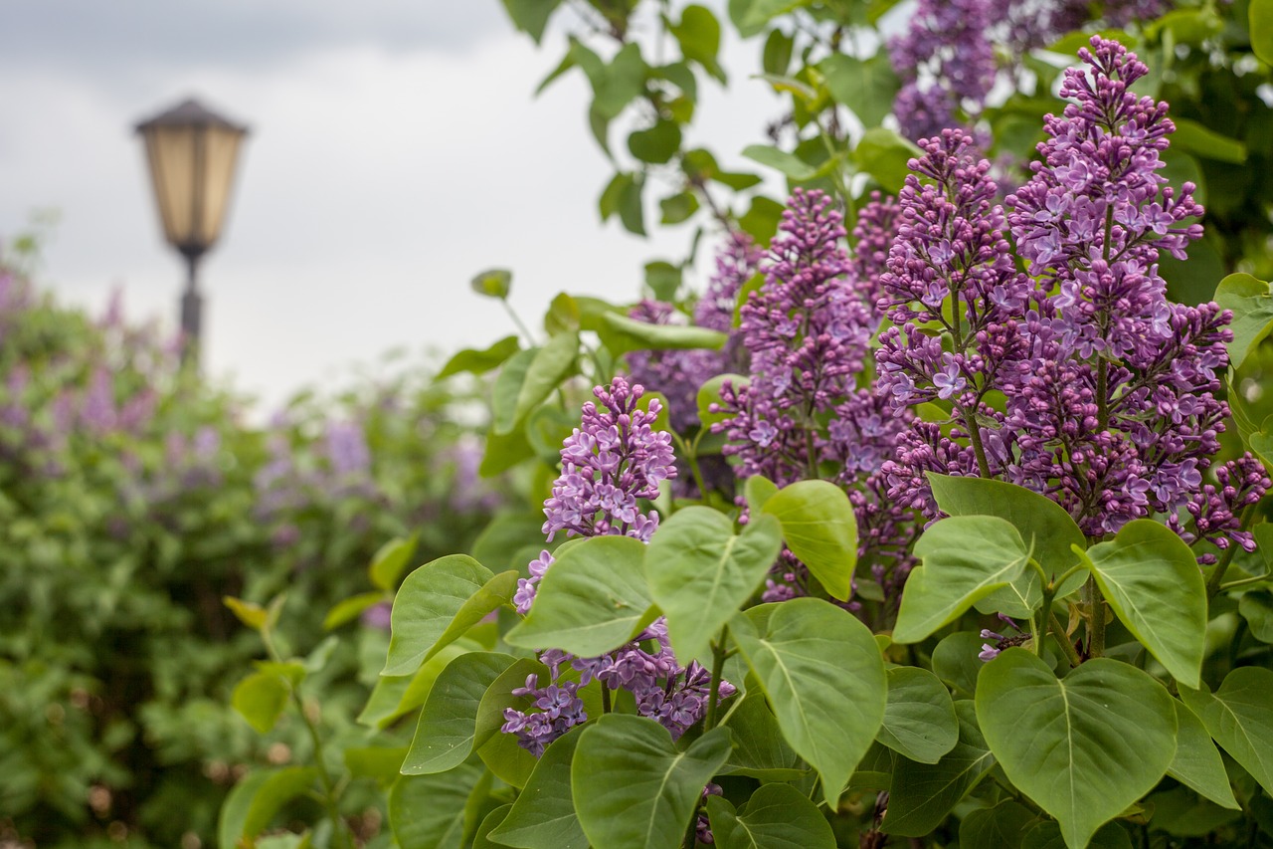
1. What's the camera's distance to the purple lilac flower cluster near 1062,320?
~687 mm
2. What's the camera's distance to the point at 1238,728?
~685 mm
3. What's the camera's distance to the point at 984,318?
~704 mm
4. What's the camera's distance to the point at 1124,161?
~683 mm
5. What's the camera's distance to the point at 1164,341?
~688 mm
